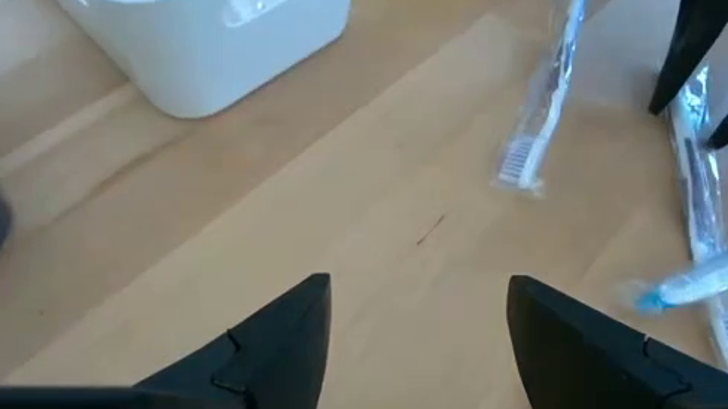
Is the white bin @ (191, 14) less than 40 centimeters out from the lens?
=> Yes.
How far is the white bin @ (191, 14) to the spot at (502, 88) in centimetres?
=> 17.0 centimeters.
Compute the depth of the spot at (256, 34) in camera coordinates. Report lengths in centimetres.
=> 22.5 centimeters.
